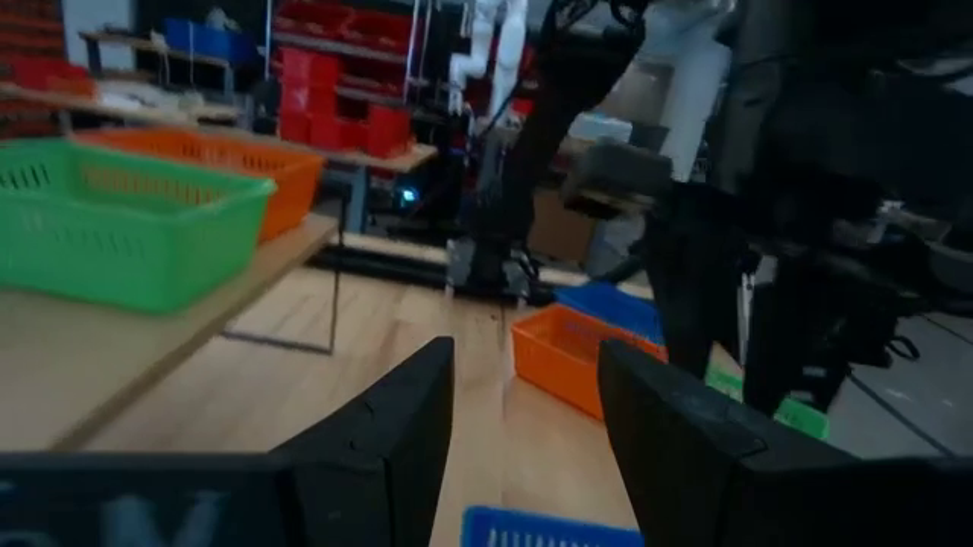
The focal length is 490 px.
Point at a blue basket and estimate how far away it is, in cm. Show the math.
Pixel: (497, 523)
Edges: (464, 526), (607, 526)
Size in pixels = 607 − 464 = 143 px
Actual size ≈ 8.6 cm
Distance = focal length × actual size / size in pixels = 490 × 8.6 / 143 = 29.5 cm
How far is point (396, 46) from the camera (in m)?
4.071
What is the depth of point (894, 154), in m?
0.176
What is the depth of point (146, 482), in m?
0.034
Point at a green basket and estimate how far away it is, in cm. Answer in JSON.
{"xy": [129, 228], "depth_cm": 23.6}
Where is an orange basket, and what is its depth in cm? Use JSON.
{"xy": [558, 335], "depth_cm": 62.6}
